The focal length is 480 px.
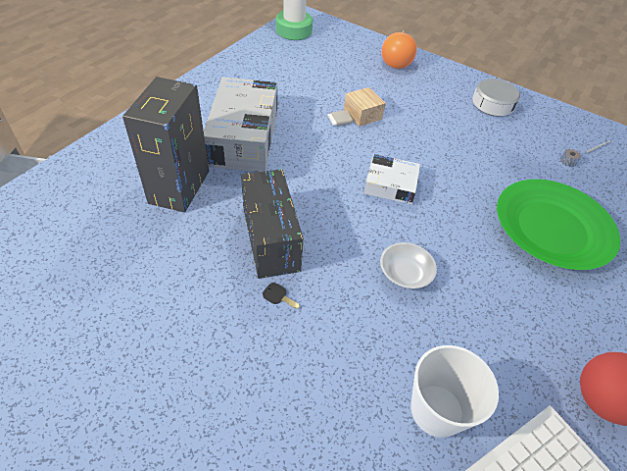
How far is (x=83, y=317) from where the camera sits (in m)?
0.61

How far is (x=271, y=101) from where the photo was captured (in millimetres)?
819

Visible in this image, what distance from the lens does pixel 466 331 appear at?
0.63m

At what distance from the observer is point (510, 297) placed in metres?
0.67

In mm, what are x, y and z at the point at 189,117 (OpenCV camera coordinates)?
(-172, -164, 666)

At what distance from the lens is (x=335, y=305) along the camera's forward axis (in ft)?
2.11

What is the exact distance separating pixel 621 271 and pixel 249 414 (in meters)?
0.57

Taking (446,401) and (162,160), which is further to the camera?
(162,160)

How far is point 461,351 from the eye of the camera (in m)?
0.53

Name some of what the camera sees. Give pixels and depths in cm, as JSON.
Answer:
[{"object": "box", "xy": [241, 125], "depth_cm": 77.4}, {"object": "plug", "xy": [340, 118], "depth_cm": 89.0}, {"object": "gear", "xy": [570, 157], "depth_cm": 84.6}, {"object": "plate", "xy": [558, 224], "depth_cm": 76.0}]

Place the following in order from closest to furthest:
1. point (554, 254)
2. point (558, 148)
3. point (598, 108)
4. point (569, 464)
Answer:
point (569, 464)
point (554, 254)
point (558, 148)
point (598, 108)

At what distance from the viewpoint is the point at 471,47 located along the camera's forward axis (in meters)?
2.51

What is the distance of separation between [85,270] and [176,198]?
15.9 centimetres

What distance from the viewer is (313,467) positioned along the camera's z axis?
513 mm

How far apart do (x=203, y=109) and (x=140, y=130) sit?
0.29 metres

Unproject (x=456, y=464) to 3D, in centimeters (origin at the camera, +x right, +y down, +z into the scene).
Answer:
(15.5, 25.0, 52.4)

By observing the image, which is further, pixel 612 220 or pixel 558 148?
pixel 558 148

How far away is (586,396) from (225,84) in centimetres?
71.0
